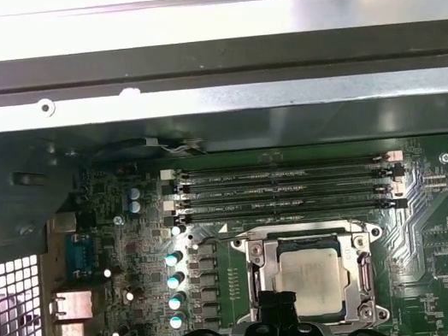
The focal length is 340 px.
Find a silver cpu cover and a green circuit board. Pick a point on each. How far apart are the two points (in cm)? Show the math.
Silver cpu cover: at (319, 261), depth ~ 22.2 cm
Green circuit board: at (440, 244), depth ~ 22.8 cm
Gap in the image plane ~ 8.4 cm
Depth gap = 22.8 - 22.2 = 0.6 cm
Distance = sqrt(gap in the image plane**2 + depth gap**2) = sqrt(8.4**2 + 0.6**2) = 8.4 cm
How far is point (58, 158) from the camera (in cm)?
17.9
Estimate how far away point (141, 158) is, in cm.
23.7
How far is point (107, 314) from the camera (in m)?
0.234
